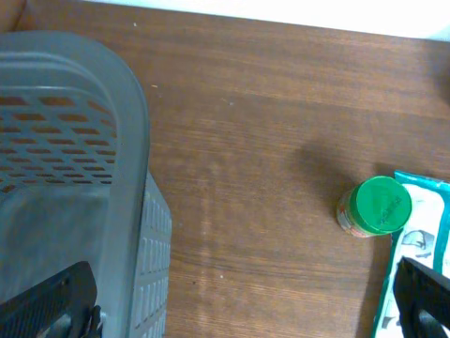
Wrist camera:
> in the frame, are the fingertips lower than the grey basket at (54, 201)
yes
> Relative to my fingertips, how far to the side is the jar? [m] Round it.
0.15 metres right
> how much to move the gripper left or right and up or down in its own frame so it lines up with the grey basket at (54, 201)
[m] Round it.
0.26 metres left / 0.15 metres down
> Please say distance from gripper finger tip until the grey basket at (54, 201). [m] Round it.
0.41 metres
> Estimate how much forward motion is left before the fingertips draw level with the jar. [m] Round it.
0.23 metres
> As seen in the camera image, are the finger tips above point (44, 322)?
yes
